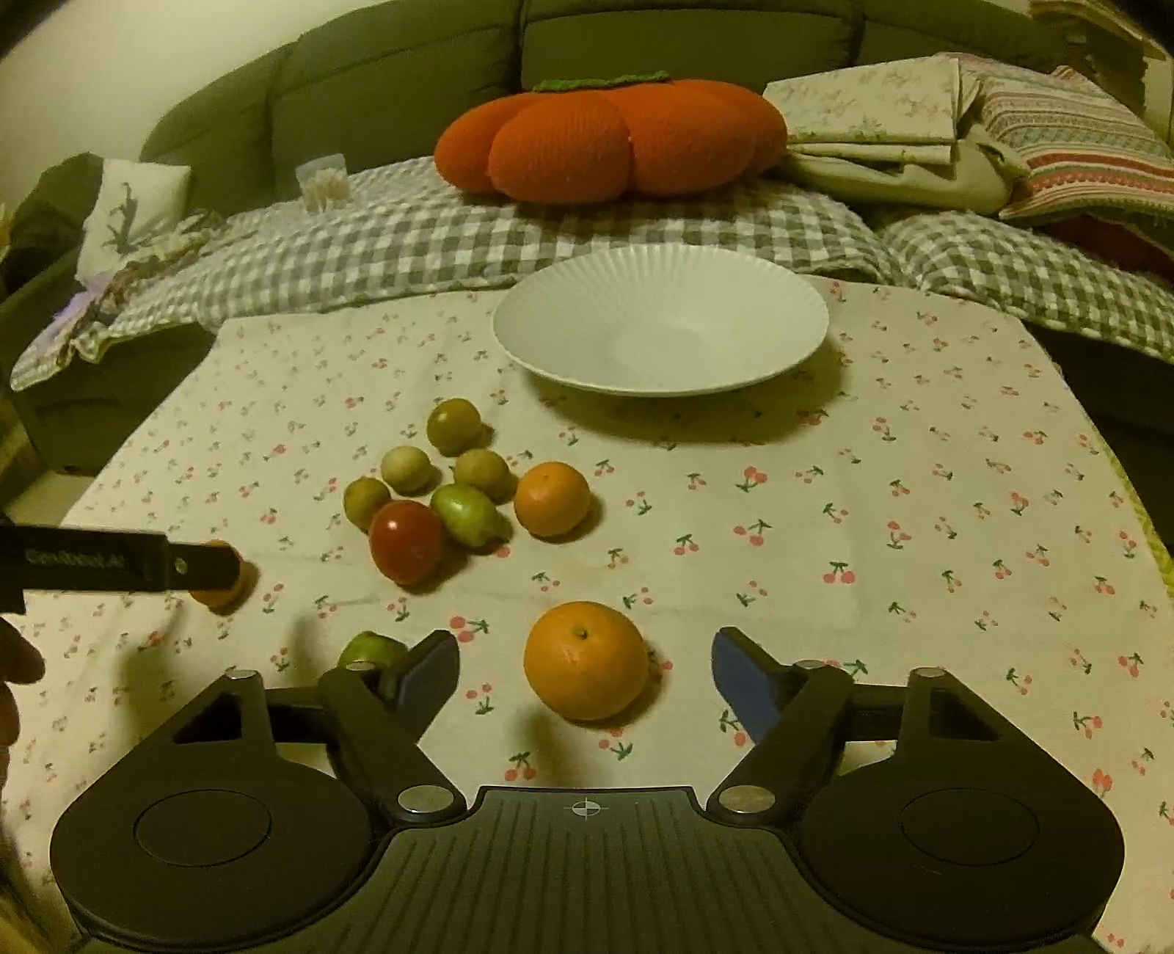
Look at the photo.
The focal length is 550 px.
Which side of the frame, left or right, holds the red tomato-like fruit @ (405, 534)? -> left
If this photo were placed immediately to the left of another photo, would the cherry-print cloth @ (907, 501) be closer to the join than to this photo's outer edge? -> yes
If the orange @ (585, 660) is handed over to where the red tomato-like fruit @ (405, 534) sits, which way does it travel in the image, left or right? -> left
